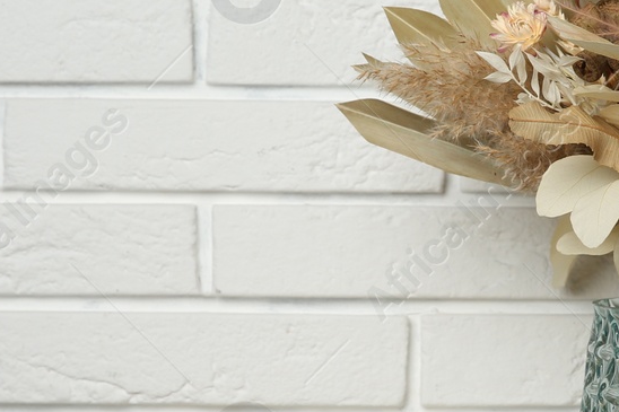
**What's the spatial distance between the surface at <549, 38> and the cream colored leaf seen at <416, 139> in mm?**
87 millimetres

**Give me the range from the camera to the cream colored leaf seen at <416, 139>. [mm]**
750 millimetres

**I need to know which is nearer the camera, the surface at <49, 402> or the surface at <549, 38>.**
the surface at <549, 38>

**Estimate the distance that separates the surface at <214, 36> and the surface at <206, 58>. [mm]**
11 millimetres

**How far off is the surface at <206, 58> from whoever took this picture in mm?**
839 millimetres

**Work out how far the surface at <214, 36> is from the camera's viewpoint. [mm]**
838 millimetres

